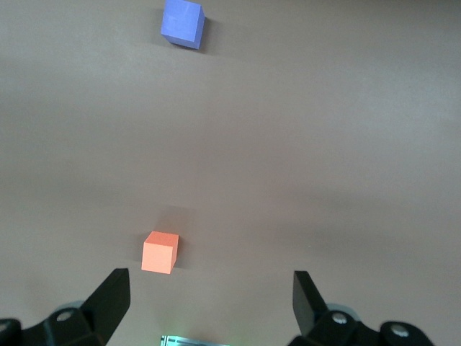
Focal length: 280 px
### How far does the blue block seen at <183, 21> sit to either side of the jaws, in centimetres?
6.9 centimetres left

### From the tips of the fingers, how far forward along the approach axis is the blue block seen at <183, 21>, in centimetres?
34.4 centimetres

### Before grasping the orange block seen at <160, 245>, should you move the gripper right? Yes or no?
no

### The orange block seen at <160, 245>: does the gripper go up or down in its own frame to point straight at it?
down

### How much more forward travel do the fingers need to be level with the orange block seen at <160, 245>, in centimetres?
39.1 centimetres

